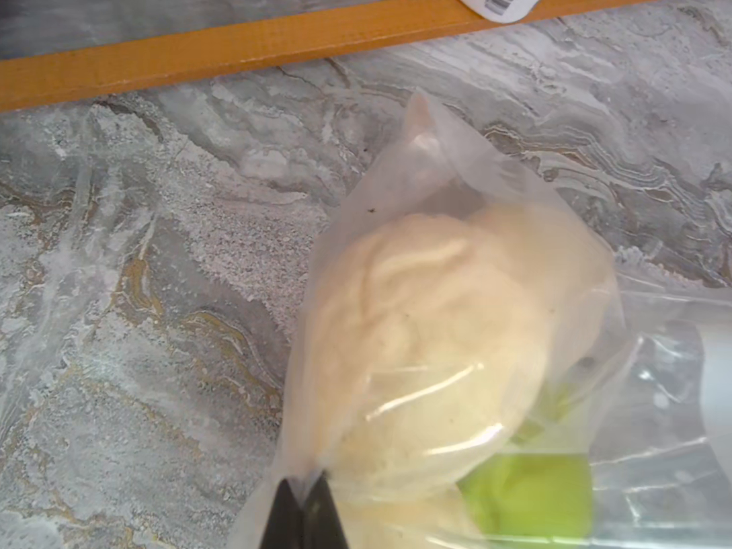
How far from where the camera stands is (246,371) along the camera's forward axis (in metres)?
0.22

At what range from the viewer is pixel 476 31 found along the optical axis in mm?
240

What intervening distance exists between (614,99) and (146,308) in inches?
10.96

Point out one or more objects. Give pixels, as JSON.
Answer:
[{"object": "green pear", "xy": [529, 495]}]

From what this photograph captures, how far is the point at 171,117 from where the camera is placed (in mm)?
218

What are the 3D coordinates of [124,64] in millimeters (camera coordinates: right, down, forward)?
(-113, -92, 193)

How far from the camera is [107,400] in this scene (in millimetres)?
206

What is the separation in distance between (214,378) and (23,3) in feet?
0.67

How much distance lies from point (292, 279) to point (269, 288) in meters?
0.01

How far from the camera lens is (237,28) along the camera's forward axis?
206 mm

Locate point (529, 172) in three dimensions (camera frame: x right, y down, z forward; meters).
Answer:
(0.087, -0.053, 0.260)

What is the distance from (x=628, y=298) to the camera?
26.7cm

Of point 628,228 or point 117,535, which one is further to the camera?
point 628,228

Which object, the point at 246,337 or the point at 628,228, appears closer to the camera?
the point at 246,337

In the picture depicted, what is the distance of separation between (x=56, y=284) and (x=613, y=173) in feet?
0.99

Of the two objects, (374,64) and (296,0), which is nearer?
(296,0)

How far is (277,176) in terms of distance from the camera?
0.23 metres

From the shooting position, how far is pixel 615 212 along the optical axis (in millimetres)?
270
